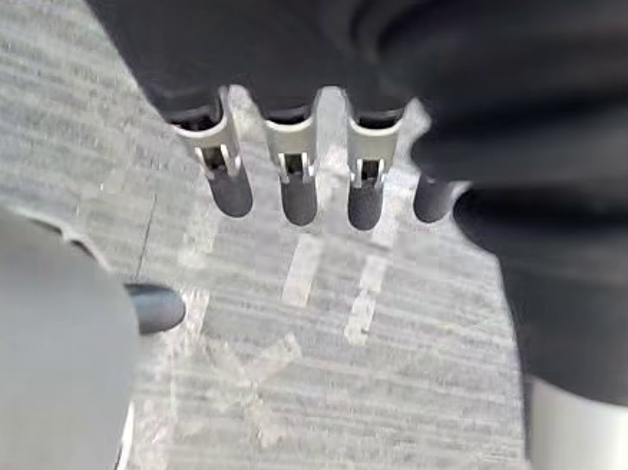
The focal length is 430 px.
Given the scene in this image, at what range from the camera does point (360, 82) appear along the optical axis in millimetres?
96

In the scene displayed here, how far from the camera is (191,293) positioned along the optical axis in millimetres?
610

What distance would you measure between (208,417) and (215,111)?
57.5 cm

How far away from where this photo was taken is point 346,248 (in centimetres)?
68.2

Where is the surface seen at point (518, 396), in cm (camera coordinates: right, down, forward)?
(38.8, 30.4, 76.7)

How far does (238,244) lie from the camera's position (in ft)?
2.076

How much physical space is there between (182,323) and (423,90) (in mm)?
588

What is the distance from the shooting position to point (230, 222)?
633 mm

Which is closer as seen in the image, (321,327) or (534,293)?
(534,293)

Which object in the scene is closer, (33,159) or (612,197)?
(612,197)

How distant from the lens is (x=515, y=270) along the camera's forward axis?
2.97 inches

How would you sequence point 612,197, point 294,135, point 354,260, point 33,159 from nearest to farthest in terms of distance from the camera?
point 612,197
point 294,135
point 33,159
point 354,260

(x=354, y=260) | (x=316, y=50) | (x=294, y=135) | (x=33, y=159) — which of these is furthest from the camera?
(x=354, y=260)

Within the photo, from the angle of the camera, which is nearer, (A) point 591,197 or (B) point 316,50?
(A) point 591,197

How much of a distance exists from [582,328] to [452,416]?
0.747m

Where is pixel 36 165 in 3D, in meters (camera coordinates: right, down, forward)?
(-0.331, -0.082, 0.570)

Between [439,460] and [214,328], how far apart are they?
0.450m

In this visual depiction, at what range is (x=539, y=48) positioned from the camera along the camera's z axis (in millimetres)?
57

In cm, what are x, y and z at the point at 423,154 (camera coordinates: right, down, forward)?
(1.9, -1.4, 7.5)

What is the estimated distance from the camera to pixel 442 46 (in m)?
0.061

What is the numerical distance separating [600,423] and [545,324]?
0.021 metres

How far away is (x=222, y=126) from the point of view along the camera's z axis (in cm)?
13.2

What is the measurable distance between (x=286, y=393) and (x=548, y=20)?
0.644 meters
